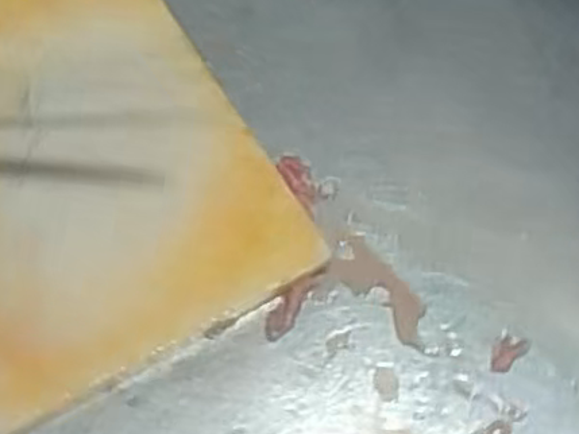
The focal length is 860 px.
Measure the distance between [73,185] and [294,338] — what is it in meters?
0.222

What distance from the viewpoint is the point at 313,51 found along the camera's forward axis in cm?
81.3

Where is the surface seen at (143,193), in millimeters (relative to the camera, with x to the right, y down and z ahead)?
(-121, -20, 708)

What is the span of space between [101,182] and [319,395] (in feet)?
0.812

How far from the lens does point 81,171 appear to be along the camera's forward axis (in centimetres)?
70.7

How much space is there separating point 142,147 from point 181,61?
101 millimetres

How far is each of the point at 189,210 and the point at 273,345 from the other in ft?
0.424

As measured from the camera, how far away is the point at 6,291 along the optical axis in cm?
66.4

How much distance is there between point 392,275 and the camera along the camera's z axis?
733 mm

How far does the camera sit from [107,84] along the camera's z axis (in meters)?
0.741

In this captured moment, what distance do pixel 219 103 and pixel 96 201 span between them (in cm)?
14.1

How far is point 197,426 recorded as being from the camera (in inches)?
26.13

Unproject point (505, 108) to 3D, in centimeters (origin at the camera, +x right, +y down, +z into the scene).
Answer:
(19.7, -10.0, 81.0)

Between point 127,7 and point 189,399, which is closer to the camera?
point 189,399

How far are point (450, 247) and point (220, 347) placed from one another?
213mm

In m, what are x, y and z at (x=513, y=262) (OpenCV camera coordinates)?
(0.188, 0.038, 0.745)

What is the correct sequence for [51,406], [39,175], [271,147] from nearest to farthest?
[51,406] < [39,175] < [271,147]

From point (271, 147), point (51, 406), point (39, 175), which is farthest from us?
point (271, 147)

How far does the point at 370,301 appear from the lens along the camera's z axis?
721 mm

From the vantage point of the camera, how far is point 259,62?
2.645 ft

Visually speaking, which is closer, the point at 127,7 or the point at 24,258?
the point at 24,258

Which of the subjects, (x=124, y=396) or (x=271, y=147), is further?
(x=271, y=147)

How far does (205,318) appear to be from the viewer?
67.0 centimetres
